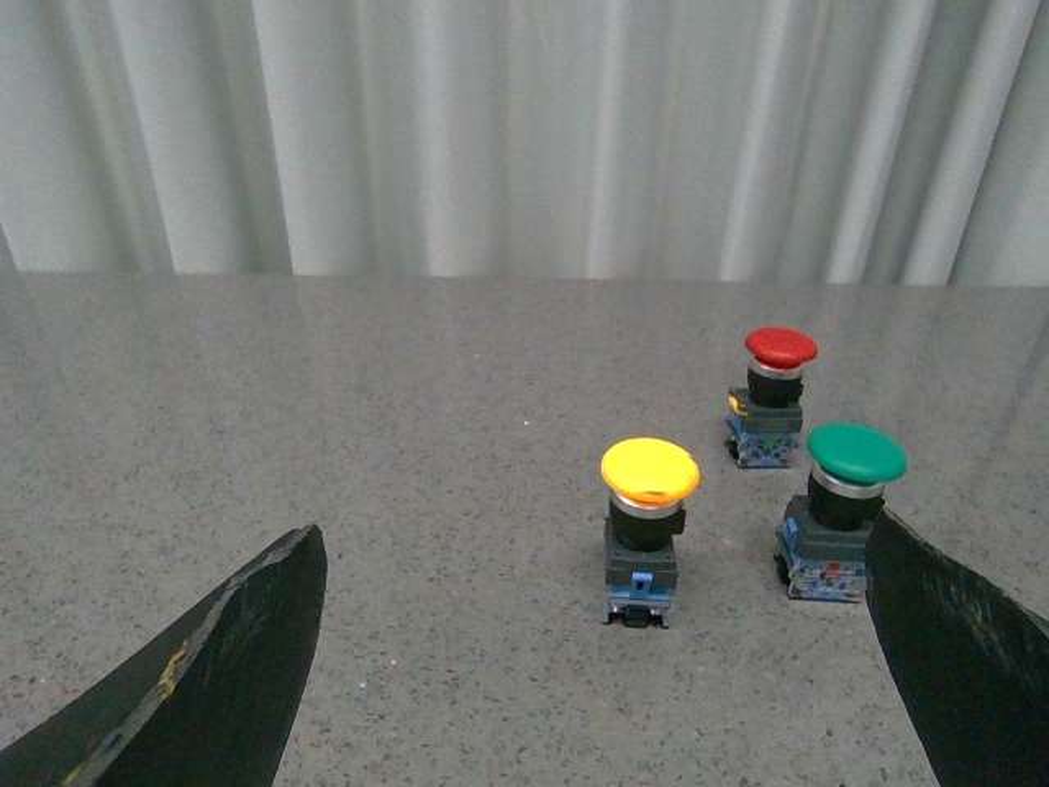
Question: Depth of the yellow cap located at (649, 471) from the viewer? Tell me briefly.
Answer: In camera coordinates, the yellow cap located at (649, 471) has a depth of 0.254 meters.

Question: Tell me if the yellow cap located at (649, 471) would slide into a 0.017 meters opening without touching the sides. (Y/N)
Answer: N

